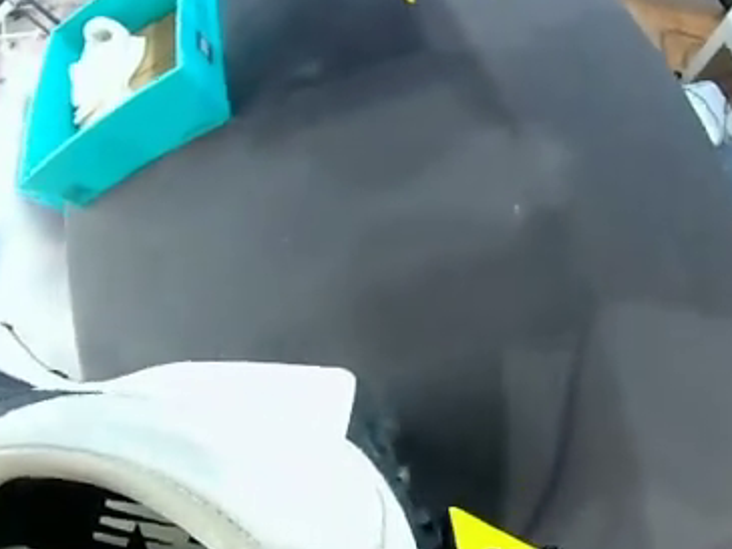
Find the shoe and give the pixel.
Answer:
[177,521]

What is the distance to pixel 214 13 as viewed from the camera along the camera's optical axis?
60.6cm

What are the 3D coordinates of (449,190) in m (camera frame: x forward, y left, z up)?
(0.485, -0.095, 0.100)

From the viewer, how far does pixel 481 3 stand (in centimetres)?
54.3

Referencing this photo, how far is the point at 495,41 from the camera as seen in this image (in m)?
0.523

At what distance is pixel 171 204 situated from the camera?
0.548m

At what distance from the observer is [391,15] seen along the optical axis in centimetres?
56.0

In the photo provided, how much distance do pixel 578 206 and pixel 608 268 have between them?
0.269 feet

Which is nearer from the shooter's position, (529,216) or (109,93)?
(529,216)

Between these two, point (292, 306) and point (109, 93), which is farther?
point (109, 93)

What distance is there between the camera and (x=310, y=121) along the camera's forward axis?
0.536m

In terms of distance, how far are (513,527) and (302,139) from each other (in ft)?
1.756

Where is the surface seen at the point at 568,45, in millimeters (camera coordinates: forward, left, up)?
(506, -276, 349)

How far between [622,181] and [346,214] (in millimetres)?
342

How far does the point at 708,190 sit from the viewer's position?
43.1cm

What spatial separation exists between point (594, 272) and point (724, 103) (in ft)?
3.373

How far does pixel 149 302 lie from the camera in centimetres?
52.3

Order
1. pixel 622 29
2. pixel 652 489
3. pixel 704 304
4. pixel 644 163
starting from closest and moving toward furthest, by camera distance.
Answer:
pixel 652 489 → pixel 704 304 → pixel 644 163 → pixel 622 29
